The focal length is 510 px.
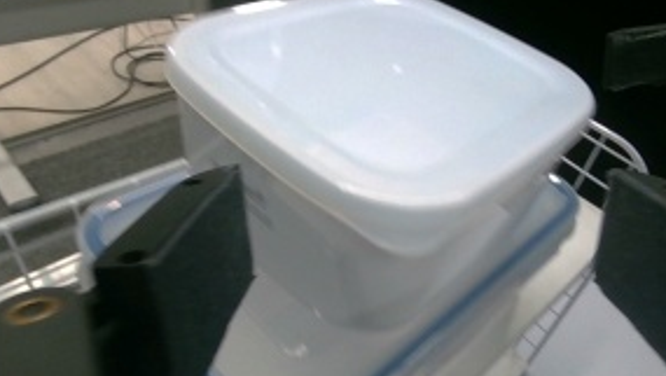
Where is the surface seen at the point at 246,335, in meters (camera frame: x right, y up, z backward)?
(-0.027, -0.046, -0.161)

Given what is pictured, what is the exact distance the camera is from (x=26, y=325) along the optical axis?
70mm

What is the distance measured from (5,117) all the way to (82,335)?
1883 mm

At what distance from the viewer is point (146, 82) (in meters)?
1.909

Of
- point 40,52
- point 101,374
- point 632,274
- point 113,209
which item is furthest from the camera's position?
point 40,52

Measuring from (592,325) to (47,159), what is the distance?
1.540 m

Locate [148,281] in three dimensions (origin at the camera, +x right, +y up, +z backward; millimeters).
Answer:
(-26, -13, -75)

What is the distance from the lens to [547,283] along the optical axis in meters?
0.279

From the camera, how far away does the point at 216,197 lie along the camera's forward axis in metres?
0.096

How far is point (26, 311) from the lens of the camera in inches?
2.91

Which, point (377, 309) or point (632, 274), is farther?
point (377, 309)

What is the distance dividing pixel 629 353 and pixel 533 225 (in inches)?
15.01

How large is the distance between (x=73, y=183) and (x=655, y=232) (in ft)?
5.318

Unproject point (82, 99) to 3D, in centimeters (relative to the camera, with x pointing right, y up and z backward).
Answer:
(-81.8, 29.1, -179.3)

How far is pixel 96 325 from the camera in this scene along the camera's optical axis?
0.076 metres

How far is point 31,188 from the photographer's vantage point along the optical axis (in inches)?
56.04

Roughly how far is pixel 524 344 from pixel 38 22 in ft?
5.174

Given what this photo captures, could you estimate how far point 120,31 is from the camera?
2.159 m

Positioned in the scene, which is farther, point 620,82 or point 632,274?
point 620,82

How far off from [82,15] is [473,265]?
1.705 meters

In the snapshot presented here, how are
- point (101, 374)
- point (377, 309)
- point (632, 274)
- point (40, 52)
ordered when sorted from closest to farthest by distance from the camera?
point (101, 374) < point (632, 274) < point (377, 309) < point (40, 52)

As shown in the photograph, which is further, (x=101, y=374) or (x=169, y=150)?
(x=169, y=150)

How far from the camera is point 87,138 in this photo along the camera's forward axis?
1.653 metres
